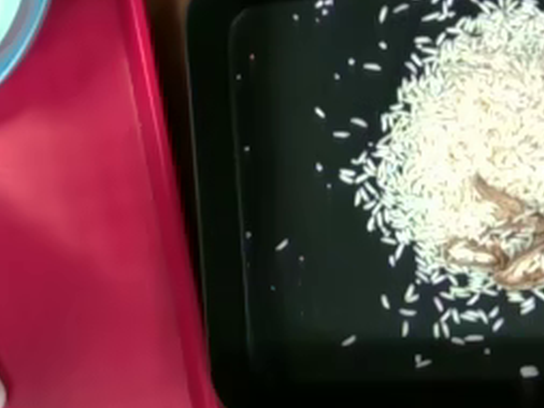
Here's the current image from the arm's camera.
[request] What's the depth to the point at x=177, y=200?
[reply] 11.7 in
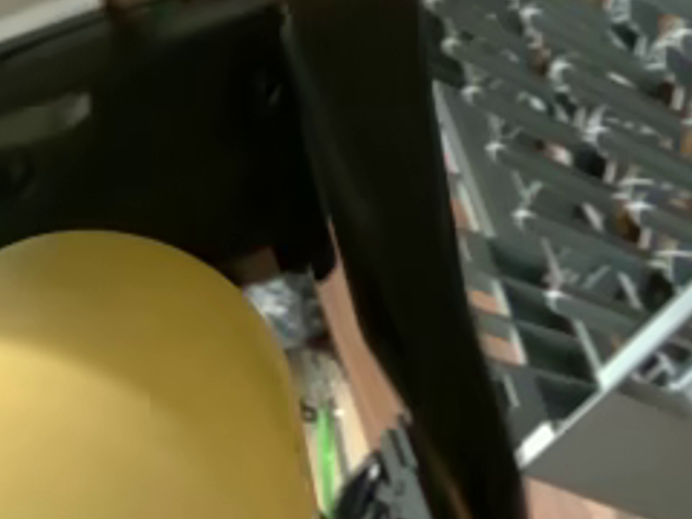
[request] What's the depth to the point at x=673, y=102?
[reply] 19.1 in
